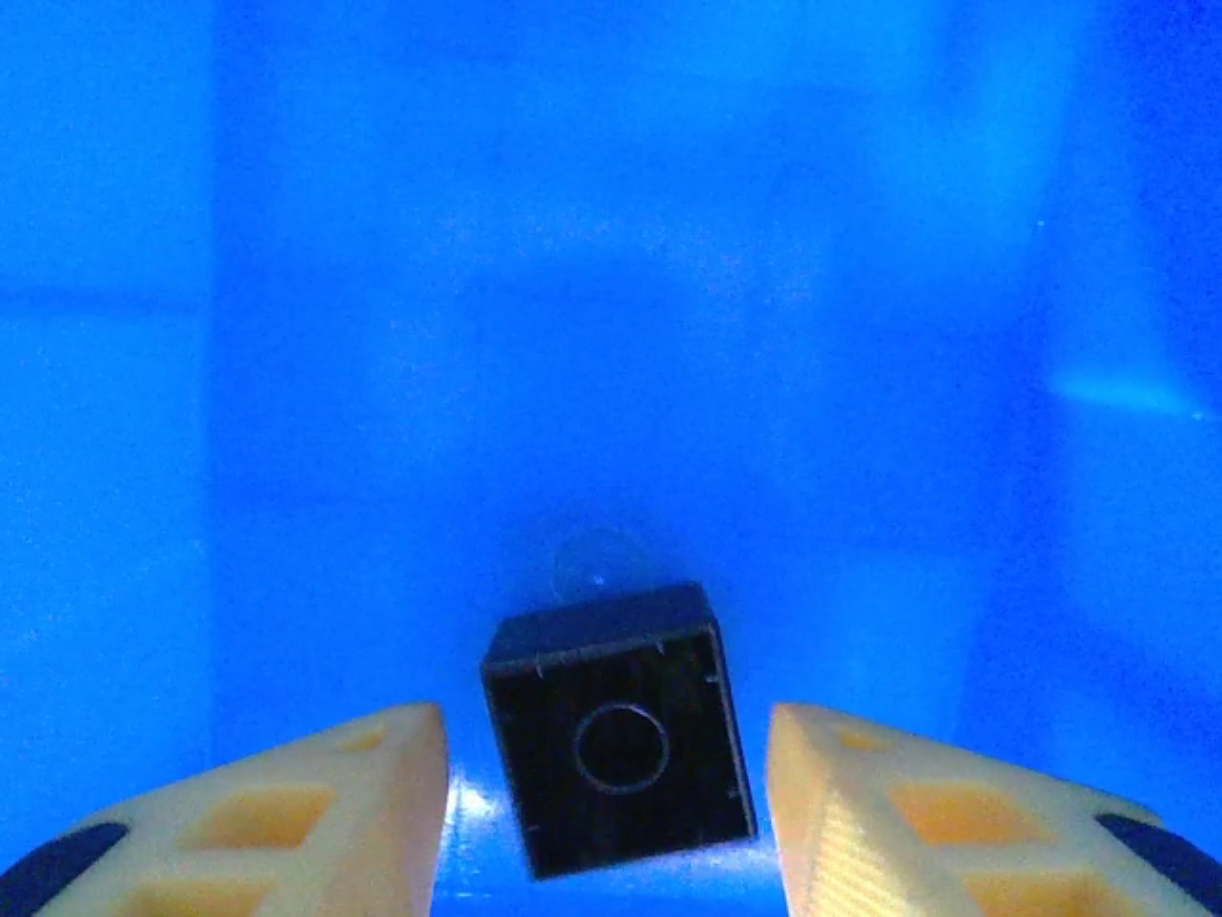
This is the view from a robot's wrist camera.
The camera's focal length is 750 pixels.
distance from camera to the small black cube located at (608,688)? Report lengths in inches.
3.9 inches
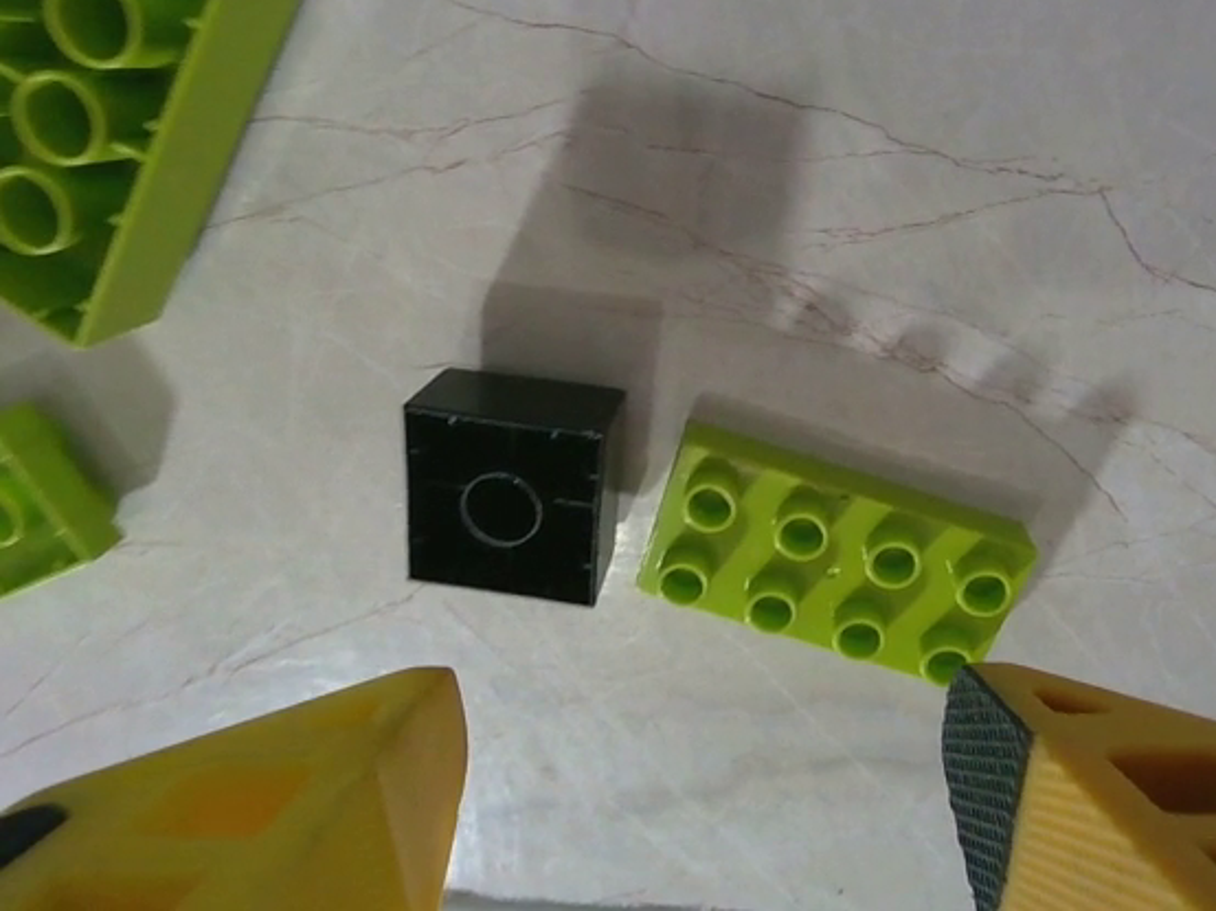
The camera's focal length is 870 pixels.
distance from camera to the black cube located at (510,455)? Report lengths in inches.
5.2 inches
